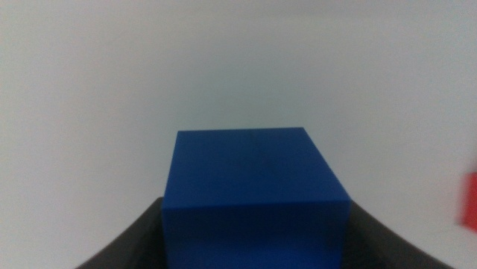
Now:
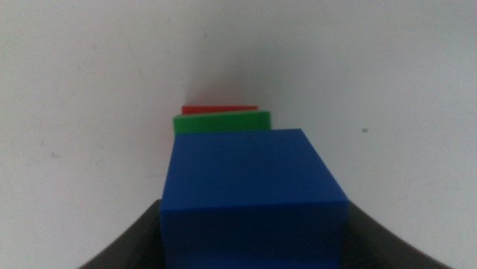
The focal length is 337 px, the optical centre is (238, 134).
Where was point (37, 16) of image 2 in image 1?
[384, 94]
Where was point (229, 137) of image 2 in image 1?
moved
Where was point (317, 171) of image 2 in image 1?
on the gripper
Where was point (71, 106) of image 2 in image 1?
[402, 168]
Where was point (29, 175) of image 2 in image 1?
hidden
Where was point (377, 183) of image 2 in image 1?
out of view
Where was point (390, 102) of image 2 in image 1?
out of view
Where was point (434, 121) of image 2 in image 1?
out of view
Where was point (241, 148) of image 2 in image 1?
moved
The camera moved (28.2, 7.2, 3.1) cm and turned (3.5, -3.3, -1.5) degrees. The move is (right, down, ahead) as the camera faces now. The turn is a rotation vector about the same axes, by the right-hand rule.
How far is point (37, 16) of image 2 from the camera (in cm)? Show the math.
Match in image 1: (384, 94)
Lens distortion: small
With the camera's turn undone = (384, 94) rotated by (-3.5, 3.3, 1.5) degrees = (408, 118)
Shift in x = 408 - 37 = 371 px
Pixels from centre = 408 - 238 = 170 px
Depth = (focal length * move right - pixels from centre * move ahead) / shift = (337 * 28.2 - 170 * 3.1) / 371 = (9503.4 - 527) / 371 = 8976.4 / 371 = 24.2 cm
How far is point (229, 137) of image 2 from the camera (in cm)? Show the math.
Match in image 1: it moved, so can't triangulate
Depth: about 15.3 cm
